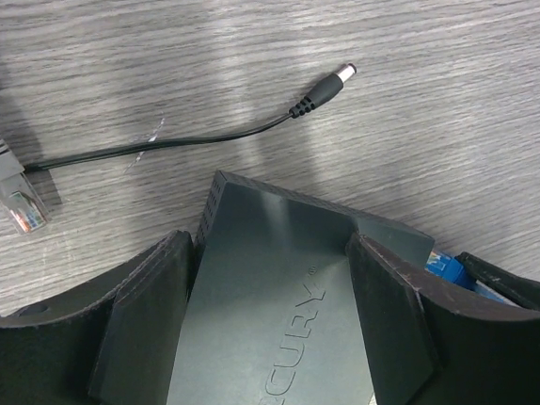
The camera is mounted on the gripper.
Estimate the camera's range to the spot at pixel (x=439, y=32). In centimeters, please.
16.5 centimeters.
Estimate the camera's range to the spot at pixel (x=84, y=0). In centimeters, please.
12.8 centimeters.
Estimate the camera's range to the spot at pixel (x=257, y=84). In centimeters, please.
15.0 centimeters.
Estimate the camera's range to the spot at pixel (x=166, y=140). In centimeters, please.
14.5 centimeters.
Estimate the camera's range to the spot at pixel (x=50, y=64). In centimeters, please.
13.1 centimeters.
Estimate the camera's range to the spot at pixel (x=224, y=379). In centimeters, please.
15.3 centimeters.
